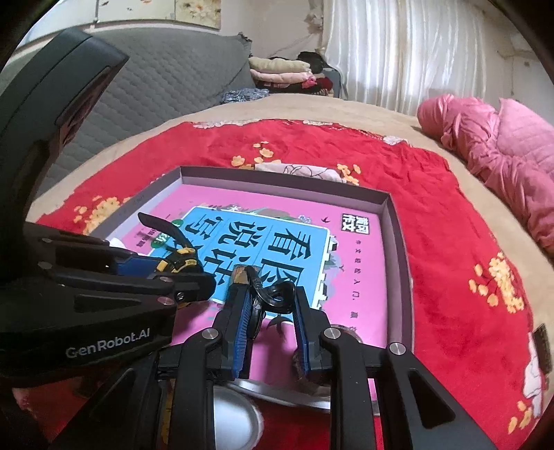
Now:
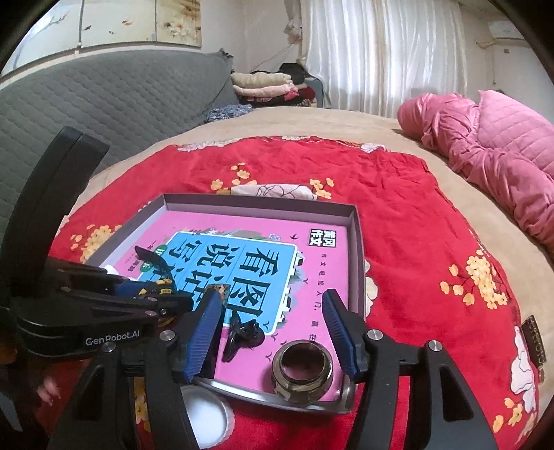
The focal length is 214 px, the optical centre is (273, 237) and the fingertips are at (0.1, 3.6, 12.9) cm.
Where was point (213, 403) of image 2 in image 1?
[240, 406]
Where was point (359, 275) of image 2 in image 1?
[400, 265]
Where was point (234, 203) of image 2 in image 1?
[258, 180]
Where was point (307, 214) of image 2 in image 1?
[338, 197]
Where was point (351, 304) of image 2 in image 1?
[391, 295]
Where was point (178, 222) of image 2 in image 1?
[195, 197]
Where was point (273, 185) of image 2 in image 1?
[300, 165]
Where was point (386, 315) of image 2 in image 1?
[422, 310]
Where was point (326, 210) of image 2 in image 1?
[358, 195]
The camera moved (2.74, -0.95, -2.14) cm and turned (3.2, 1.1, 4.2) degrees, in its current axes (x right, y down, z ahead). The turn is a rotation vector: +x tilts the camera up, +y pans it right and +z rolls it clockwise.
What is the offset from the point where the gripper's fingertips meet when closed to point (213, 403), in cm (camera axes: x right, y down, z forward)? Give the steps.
Same point in image 1: (240, 406)
Lens distortion: too large to triangulate
Depth by eye ≈ 10.9 cm
Right of the camera ≈ -4.1 cm
Down from the camera ≈ 11.4 cm
From the fingertips = (right, down, depth) - fingertips = (-4.1, 11.4, 10.9) - (0.1, 3.6, 12.9) = (-4.2, 7.8, -2.0) cm
If I closed now, would that point be between the fingertips? no
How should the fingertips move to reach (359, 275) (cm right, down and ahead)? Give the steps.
Same point in image 1: (400, 265)
Lens distortion: too large to triangulate
Depth by eye ≈ 17.2 cm
Right of the camera ≈ 7.4 cm
Down from the camera ≈ 3.3 cm
From the fingertips = (right, down, depth) - fingertips = (7.4, 3.3, 17.2) - (0.1, 3.6, 12.9) = (7.3, -0.3, 4.3) cm
If I closed now, would that point be between the fingertips? no
